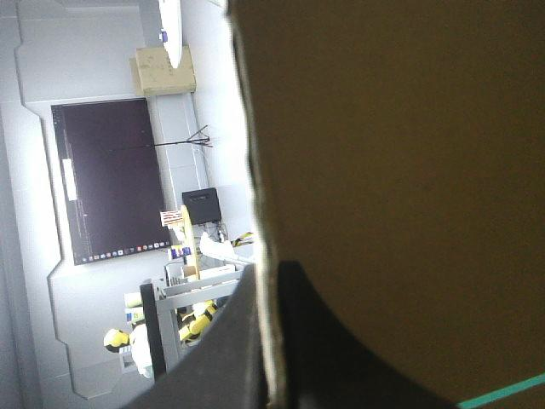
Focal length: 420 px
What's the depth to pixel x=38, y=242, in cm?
403.3 centimeters

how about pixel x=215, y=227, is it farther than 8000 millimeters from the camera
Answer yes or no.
no

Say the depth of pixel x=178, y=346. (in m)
1.640 meters

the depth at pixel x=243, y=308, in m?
0.090 meters

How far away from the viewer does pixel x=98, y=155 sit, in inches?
168.8 inches

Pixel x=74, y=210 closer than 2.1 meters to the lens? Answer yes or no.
no

